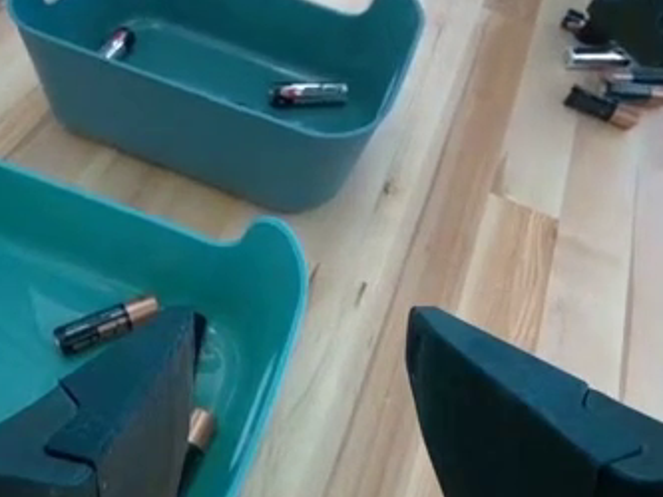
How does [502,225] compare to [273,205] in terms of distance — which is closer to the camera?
[273,205]

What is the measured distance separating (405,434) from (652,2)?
0.32m

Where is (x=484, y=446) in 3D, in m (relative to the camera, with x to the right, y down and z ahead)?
(0.018, 0.024, 0.083)

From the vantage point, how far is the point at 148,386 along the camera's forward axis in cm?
7.5

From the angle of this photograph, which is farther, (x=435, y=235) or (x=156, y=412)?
(x=435, y=235)

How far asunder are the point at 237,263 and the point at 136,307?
0.185 ft

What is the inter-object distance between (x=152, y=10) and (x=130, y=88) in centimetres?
14.3

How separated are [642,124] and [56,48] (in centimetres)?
39.2

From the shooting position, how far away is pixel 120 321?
0.29 meters

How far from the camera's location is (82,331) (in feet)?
0.93

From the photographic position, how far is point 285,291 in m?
0.26

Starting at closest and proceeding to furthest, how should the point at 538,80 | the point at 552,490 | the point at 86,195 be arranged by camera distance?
the point at 552,490
the point at 86,195
the point at 538,80

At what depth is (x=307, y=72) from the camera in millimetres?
425

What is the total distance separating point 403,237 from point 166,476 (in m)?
0.30

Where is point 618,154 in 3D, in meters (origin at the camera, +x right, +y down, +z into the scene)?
(0.188, -0.063, 0.454)

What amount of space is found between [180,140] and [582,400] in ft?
0.93

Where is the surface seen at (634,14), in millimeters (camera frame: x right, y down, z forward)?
(193, -152, 438)

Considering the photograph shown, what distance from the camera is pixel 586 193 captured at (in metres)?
0.43

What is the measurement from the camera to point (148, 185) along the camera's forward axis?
35.4cm

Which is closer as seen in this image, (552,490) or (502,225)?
(552,490)

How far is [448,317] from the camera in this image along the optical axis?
0.342 feet

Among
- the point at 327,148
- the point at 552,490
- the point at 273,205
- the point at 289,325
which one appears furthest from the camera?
the point at 273,205

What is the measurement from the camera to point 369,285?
1.146ft
